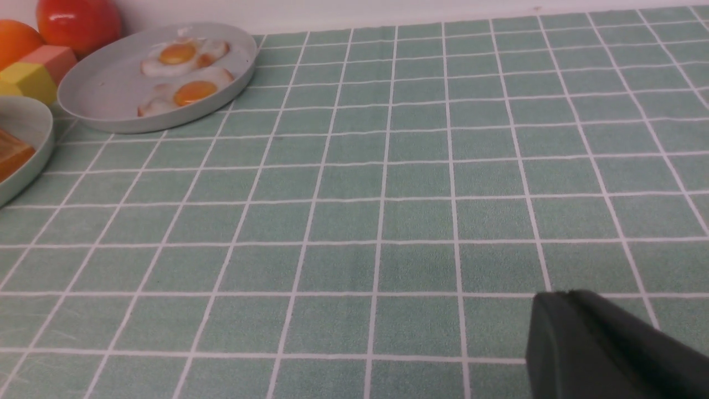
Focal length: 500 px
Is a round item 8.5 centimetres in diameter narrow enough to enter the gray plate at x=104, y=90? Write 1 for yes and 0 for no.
1
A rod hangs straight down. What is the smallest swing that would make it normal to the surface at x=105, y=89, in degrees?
5°
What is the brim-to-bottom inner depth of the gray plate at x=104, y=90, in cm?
1.5 centimetres
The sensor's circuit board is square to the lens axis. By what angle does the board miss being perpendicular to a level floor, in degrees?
42°
